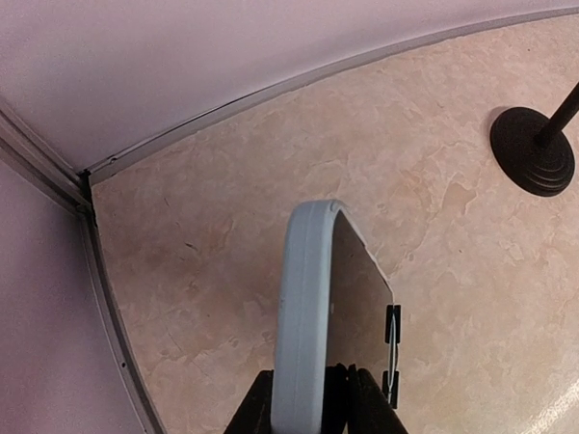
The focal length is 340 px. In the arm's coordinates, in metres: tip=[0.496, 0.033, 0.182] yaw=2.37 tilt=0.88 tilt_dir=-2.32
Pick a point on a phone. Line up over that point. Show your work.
Phone: at (306, 311)
Spot straight below the gripper: (313, 383)
Gap right in the picture: about 0.000 m
Gap up in the picture: about 0.018 m
Picture right, in the arm's axes = (cos(yaw), sin(yaw)) = (cos(2.37), sin(2.37)) = (-0.717, 0.697)
Picture up, in the arm's axes = (-sin(yaw), cos(yaw)) = (-0.697, -0.717)
Move = gap right * picture right + gap up * picture up = 0.000 * (-0.717, 0.697) + 0.018 * (-0.697, -0.717) = (-0.013, -0.013) m
New position = tip + move = (0.496, 0.033) + (-0.013, -0.013) = (0.483, 0.020) m
Length of the move = sqrt((-0.013)^2 + (-0.013)^2) = 0.018 m
Lined up already (within 0.02 m)? 0.018 < 0.02, so yes
